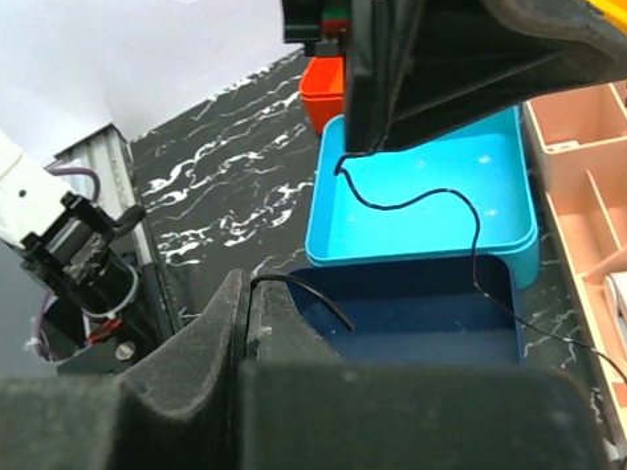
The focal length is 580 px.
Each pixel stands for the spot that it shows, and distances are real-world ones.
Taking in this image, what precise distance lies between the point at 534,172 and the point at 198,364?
0.469 metres

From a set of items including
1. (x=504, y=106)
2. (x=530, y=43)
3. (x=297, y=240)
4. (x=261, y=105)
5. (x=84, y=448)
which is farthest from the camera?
(x=261, y=105)

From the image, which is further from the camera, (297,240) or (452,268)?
(297,240)

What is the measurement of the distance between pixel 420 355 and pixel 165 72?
0.547 meters

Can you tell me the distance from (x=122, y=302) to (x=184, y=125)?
0.988ft

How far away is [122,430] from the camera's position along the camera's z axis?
1.40 inches

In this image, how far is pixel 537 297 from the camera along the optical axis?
1.513 ft

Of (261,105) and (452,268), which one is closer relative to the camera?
(452,268)

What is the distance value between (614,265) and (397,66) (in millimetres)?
346

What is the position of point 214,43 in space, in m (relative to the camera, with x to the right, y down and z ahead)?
(-0.140, -0.269, 0.787)

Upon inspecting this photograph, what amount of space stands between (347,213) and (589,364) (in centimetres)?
25.1

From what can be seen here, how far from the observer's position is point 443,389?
0.034m

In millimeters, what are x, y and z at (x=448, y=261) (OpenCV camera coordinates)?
(102, 20, 445)

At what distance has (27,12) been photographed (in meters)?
0.670

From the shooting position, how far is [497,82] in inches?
6.25

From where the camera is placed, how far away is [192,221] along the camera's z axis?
64.1cm

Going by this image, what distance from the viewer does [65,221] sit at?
1.584ft

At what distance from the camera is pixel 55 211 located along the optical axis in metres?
0.473

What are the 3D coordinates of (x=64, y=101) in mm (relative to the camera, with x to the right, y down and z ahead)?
(-341, -183, 760)

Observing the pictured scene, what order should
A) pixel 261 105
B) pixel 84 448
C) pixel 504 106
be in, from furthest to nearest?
pixel 261 105 → pixel 504 106 → pixel 84 448

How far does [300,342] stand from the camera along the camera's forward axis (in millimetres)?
92

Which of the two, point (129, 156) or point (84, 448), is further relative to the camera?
point (129, 156)

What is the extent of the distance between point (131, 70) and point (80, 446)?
2.662 feet
